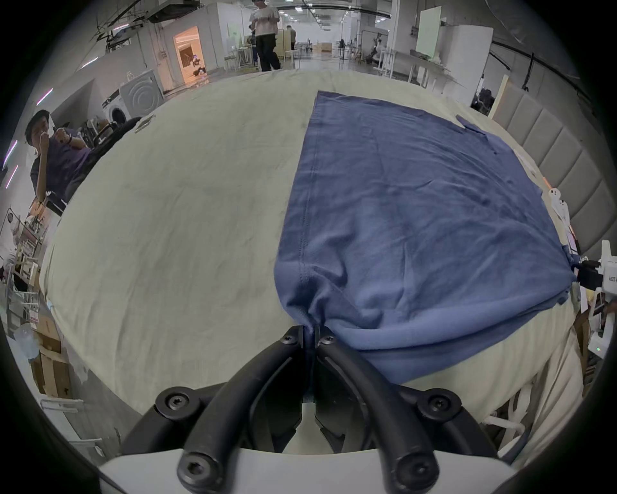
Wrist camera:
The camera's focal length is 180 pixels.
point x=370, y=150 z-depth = 20.4 cm
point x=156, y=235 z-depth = 14.9 cm
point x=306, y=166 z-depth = 18.7 cm
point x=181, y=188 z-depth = 18.0 cm
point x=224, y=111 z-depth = 29.9 cm
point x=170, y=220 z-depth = 15.8 cm
